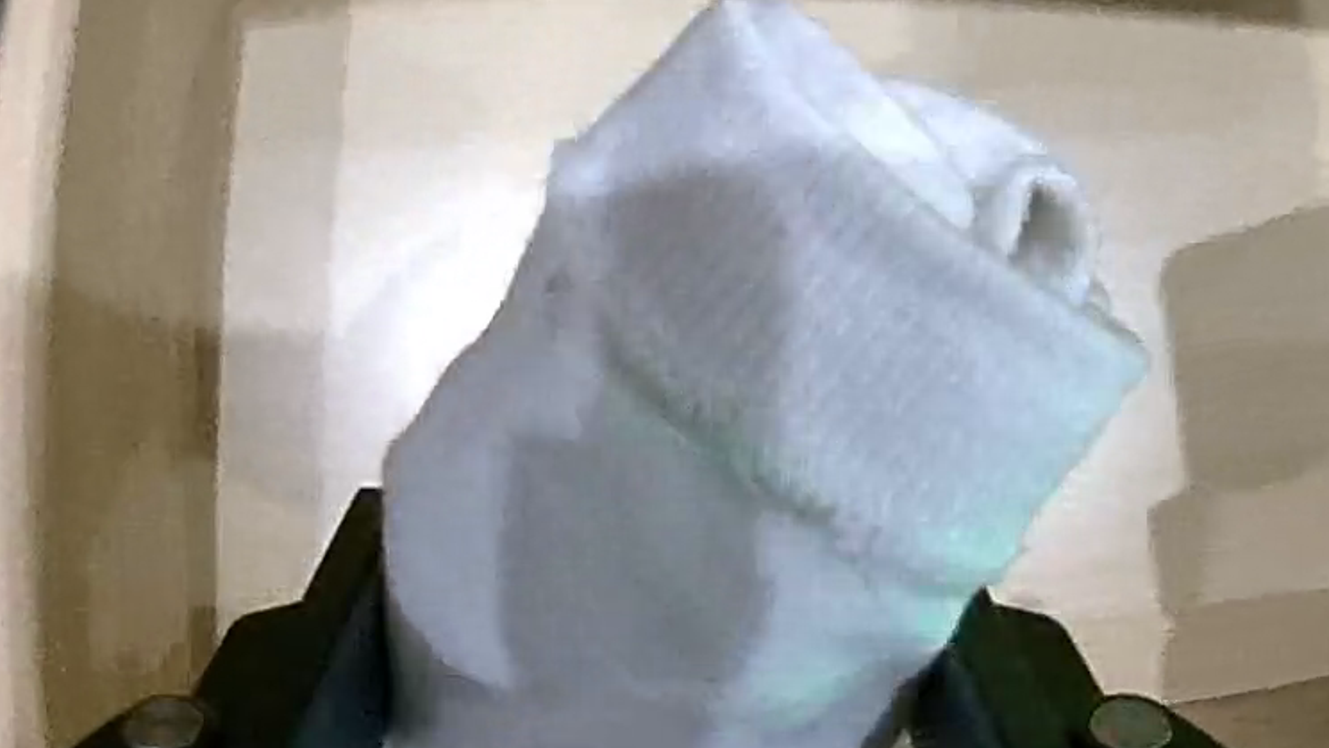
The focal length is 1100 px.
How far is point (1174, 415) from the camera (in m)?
0.226
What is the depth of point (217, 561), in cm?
21.6
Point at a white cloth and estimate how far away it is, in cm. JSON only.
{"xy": [774, 400], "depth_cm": 8.5}
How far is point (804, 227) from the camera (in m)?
0.086
